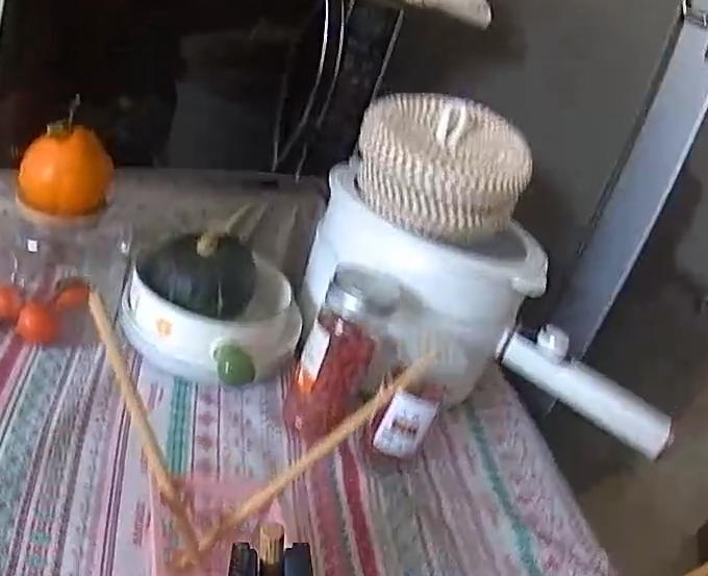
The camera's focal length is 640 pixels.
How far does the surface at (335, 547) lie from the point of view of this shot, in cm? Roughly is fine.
48
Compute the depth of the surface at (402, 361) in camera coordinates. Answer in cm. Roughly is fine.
55
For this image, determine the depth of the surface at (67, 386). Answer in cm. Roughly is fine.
52
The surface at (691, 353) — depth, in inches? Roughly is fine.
46
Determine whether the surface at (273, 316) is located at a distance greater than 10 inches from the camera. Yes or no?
yes
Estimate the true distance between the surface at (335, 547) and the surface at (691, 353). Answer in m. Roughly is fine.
0.98
